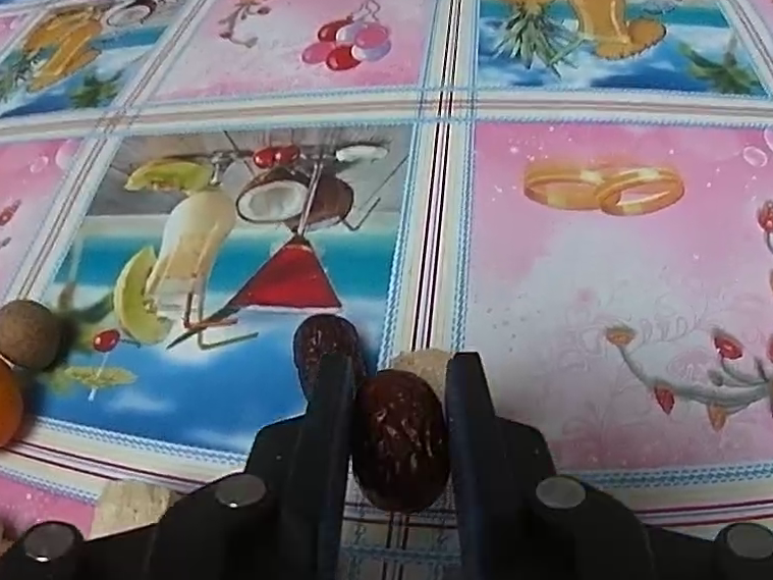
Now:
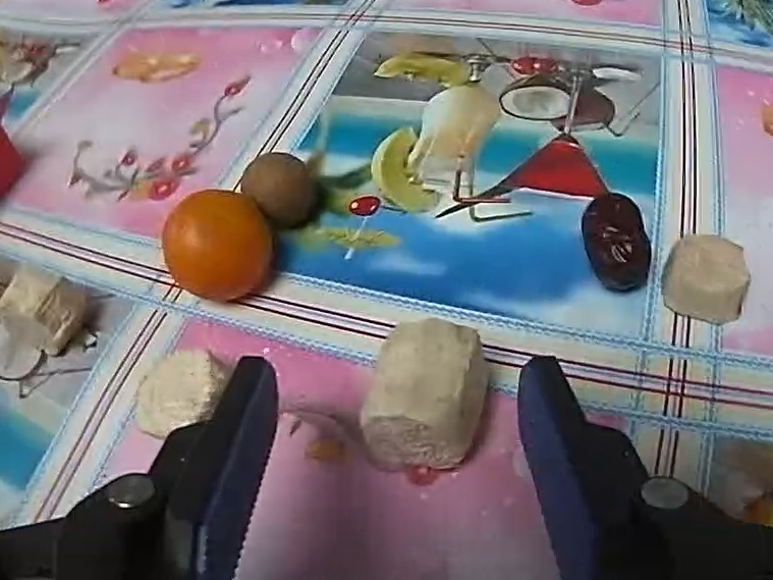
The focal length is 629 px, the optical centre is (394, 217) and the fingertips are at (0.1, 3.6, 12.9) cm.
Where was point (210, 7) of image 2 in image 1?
out of view
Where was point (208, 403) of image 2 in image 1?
out of view
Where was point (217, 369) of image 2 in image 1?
out of view
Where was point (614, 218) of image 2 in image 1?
[316, 345]
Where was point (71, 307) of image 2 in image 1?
out of view
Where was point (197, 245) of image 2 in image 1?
out of view
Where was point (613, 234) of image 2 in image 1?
[315, 364]
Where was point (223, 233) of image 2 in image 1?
out of view
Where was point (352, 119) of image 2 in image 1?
[102, 242]
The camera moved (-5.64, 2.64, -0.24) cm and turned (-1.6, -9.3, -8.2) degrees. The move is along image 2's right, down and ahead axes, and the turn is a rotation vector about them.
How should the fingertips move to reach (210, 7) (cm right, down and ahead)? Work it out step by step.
Match in image 1: out of view, so can't triangulate
Depth by eye ≈ 31.6 cm
Right of the camera ≈ -9.9 cm
Down from the camera ≈ -11.3 cm
Offset = (right, down, depth) − fingertips = (-9.9, -11.3, 31.6) − (0.1, 3.6, 12.9) = (-10.0, -14.9, 18.7) cm
If I closed now, would that point be between the fingertips? no
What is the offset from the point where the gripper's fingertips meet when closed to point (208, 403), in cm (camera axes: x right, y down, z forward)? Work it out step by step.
Match in image 1: out of view, so can't triangulate
Depth by eye ≈ 13.7 cm
Right of the camera ≈ -4.3 cm
Down from the camera ≈ 4.3 cm
Offset = (right, down, depth) − fingertips = (-4.3, 4.3, 13.7) − (0.1, 3.6, 12.9) = (-4.4, 0.7, 0.8) cm
If I closed now, would that point be between the fingertips? maybe
